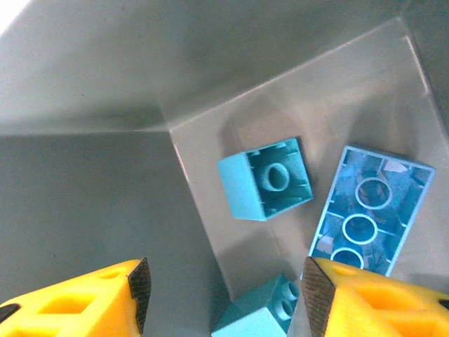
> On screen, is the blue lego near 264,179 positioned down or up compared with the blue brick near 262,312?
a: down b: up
b
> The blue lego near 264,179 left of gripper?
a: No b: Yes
a
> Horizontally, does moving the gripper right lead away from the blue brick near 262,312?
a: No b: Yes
a
